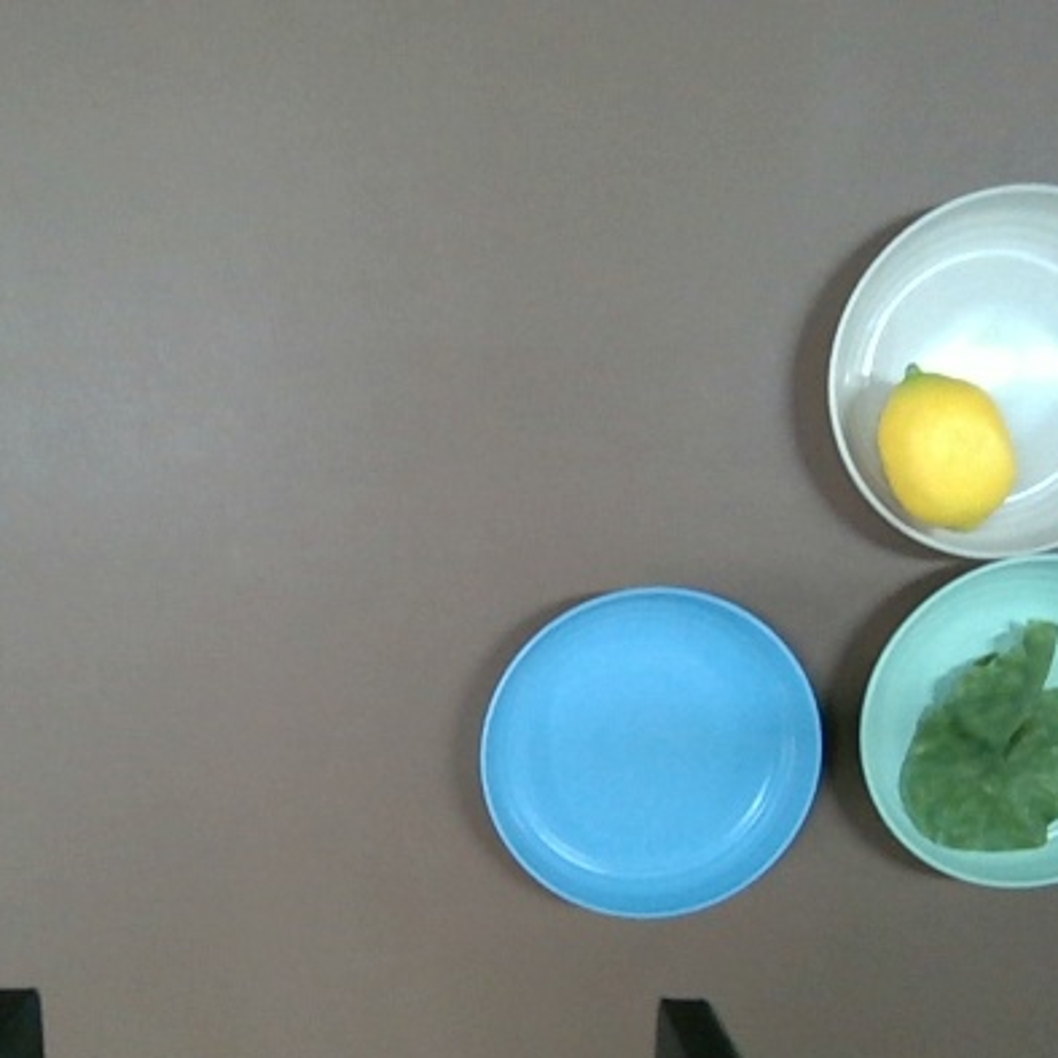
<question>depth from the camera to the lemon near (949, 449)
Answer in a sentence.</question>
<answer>I'd estimate 547 millimetres.</answer>
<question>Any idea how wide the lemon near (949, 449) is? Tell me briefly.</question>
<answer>Somewhere near 72 millimetres.</answer>
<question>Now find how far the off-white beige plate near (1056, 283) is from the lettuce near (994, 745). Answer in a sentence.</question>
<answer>It's about 261 millimetres.</answer>
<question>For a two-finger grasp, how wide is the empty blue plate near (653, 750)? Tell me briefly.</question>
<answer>Looks like 200 millimetres.</answer>
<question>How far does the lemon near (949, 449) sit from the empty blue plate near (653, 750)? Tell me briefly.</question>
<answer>230 millimetres</answer>
